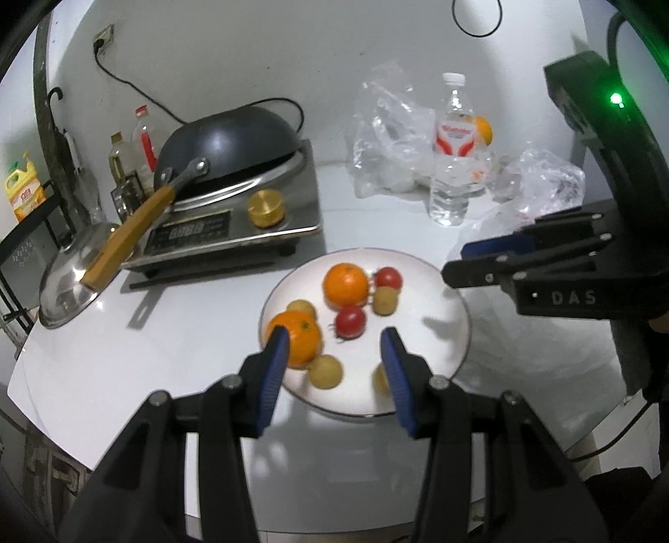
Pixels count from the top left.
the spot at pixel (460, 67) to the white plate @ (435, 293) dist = 25.9 inches
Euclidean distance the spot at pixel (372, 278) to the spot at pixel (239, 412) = 8.3 inches
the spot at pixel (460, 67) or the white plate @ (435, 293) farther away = The spot at pixel (460, 67)
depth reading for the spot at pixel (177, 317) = 10.4 inches
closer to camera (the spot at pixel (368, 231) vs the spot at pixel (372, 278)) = The spot at pixel (372, 278)
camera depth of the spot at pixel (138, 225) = 9.1 inches
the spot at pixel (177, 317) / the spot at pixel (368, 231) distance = 11.0 inches
